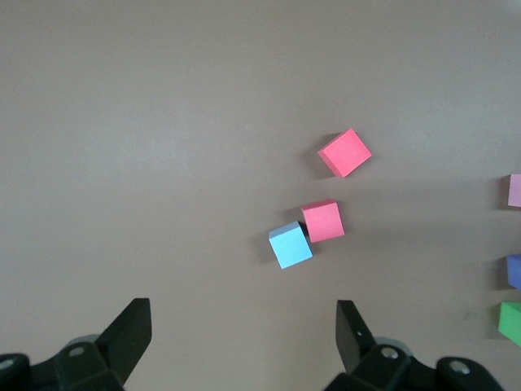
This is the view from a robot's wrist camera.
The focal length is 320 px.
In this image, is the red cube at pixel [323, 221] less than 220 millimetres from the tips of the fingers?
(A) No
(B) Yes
A
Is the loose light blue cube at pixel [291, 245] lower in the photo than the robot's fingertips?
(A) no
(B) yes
A
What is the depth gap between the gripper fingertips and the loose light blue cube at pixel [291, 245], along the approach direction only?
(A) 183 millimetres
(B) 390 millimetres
B
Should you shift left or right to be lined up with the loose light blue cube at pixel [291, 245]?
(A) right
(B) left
A
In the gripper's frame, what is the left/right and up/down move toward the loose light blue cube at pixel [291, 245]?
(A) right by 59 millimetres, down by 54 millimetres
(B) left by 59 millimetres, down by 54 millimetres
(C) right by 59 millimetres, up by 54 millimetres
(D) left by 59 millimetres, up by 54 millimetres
A
